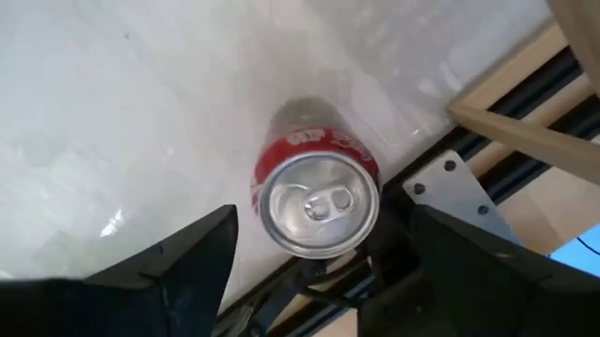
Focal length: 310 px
### how far till the fingertips are even with the upright red aluminium can @ (x=319, y=200)
(in centimetres) A rough figure will do. Format: JSON
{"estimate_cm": 4}

